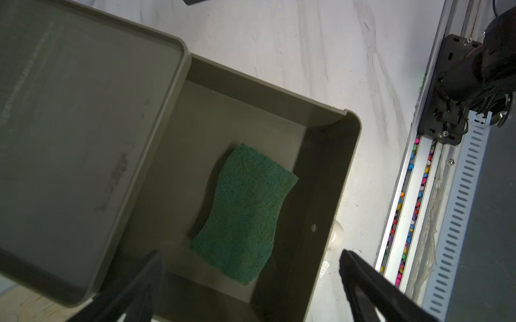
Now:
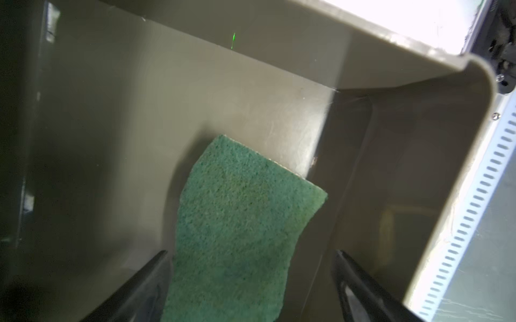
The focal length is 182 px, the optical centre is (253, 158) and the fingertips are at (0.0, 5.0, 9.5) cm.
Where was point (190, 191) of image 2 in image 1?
[225, 170]
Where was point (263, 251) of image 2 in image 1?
[262, 207]
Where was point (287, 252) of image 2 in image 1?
[276, 209]
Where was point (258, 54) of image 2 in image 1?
[266, 108]
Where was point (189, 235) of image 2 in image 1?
[222, 194]
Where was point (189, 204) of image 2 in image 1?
[223, 177]
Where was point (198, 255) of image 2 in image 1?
[226, 206]
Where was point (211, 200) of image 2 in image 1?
[235, 175]
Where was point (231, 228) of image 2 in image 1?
[245, 191]
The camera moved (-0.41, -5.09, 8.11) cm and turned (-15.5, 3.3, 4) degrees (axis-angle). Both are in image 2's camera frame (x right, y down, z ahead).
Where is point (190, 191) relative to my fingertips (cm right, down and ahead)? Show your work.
Match in image 1: (225, 170)
Lens distortion: small
Without the rotation = (225, 170) rotated by (15.5, -3.3, -4) degrees = (213, 122)
Shift in y = 122 − 191 = -69 px
Pixels from centre = 122 − 158 = -36 px
Depth = (focal length × move down − pixels from centre × move ahead) / shift = (182 × (-5.09) − (-36) × 8.11) / (-69) = (-926.38 − (-291.96)) / (-69) = -634.42 / (-69) = 9.2 cm
Right of the camera = (x − centre x) × depth / focal length = (190 − 253) × 9.2 / 182 = -3.2 cm
Down from the camera = (y − centre y) × depth / focal length = (191 − 158) × 9.2 / 182 = 1.7 cm
From the fingertips = (right, down, depth) − fingertips = (-3.2, 1.7, 9.2) − (0.0, 5.0, 9.5) = (-3.2, -3.3, -0.3) cm
Between the fingers? no
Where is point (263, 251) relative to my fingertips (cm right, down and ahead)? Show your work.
Match in image 1: (262, 207)
Lens distortion: small
Without the rotation = (262, 207) rotated by (15.5, -3.3, -4) degrees = (253, 156)
Shift in y = 156 − 251 = -95 px
Pixels from centre = 156 − 158 = -2 px
Depth = (focal length × move down − pixels from centre × move ahead) / shift = (182 × (-5.09) − (-2) × 8.11) / (-95) = (-926.38 − (-16.22)) / (-95) = -910.16 / (-95) = 9.6 cm
Right of the camera ≈ 0.5 cm
Down from the camera ≈ 4.6 cm
From the fingertips = (right, down, depth) − fingertips = (0.5, 4.6, 9.6) − (0.0, 5.0, 9.5) = (0.5, -0.4, 0.1) cm
Between the fingers? yes
